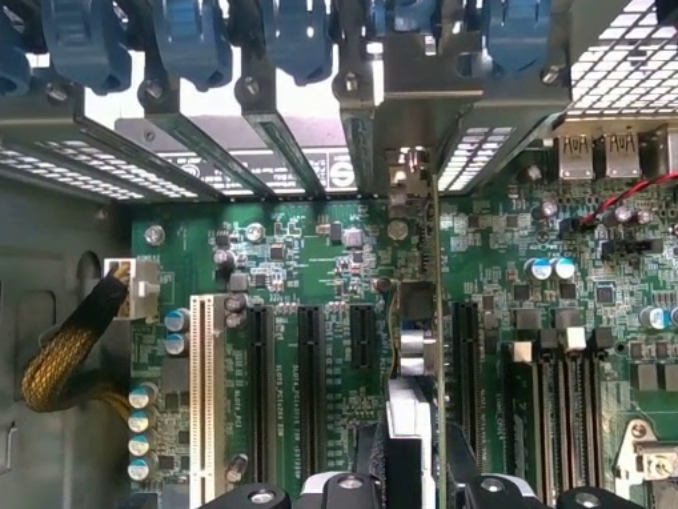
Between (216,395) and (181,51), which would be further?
(216,395)

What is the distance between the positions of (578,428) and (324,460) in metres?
0.10

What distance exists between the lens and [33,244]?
174 mm

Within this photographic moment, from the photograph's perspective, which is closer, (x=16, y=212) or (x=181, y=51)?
(x=181, y=51)

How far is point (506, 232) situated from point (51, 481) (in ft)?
0.61

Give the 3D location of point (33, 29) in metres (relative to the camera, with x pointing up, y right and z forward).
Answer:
(0.044, -0.060, 0.105)

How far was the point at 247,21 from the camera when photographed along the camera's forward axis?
10.4 cm

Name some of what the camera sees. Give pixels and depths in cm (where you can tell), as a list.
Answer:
- slot latches (195, 25): 9.5 cm
- slot covers (37, 164): 14.7 cm
- gpu (412, 357)

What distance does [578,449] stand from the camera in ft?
0.66

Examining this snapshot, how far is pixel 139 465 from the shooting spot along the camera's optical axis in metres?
0.21

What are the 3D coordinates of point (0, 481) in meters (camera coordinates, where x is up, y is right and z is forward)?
(-0.066, -0.098, 0.158)

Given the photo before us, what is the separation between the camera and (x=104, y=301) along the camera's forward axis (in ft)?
0.54

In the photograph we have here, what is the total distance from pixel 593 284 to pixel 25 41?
0.659 ft

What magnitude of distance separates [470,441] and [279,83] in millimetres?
159

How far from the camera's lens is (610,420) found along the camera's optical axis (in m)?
0.20

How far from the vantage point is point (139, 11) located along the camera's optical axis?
10.2cm

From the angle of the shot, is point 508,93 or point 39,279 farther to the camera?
point 39,279

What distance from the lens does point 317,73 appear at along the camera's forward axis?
101 millimetres
